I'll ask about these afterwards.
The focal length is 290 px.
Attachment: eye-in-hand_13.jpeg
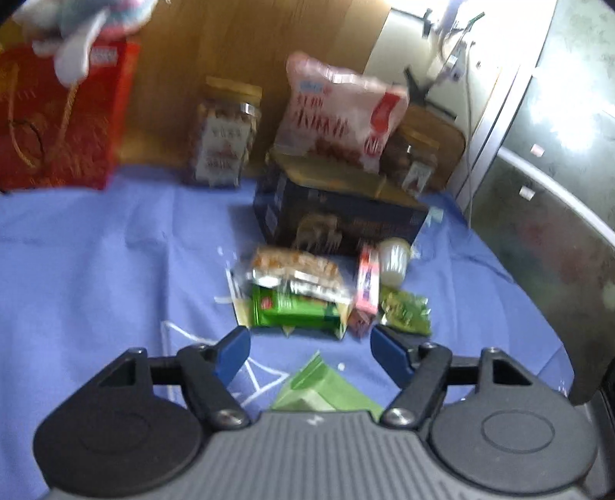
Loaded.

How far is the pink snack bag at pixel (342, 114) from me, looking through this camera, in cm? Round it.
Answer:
approximately 43 centimetres
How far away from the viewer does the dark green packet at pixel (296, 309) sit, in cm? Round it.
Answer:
approximately 22 centimetres
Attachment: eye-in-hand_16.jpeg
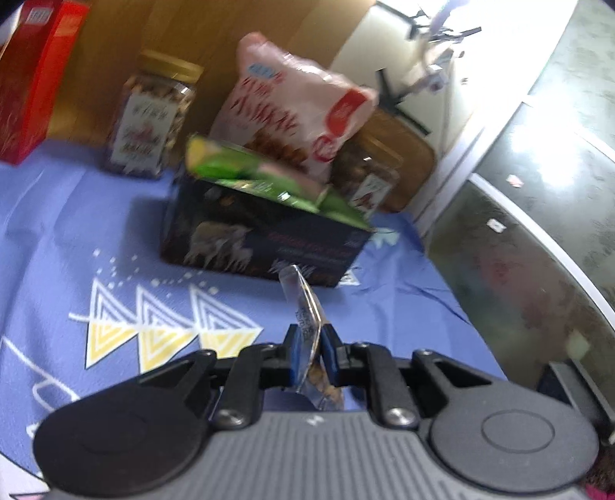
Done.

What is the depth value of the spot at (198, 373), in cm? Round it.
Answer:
approximately 8 centimetres
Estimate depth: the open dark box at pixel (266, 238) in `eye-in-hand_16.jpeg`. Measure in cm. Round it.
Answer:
approximately 25 centimetres
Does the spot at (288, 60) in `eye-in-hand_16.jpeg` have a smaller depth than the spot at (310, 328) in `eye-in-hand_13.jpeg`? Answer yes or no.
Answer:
no
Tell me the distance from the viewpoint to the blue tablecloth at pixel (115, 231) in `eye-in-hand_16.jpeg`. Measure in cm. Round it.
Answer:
approximately 21 centimetres
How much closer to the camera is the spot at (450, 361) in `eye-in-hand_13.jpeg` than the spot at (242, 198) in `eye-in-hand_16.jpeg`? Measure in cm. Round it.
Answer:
13 centimetres
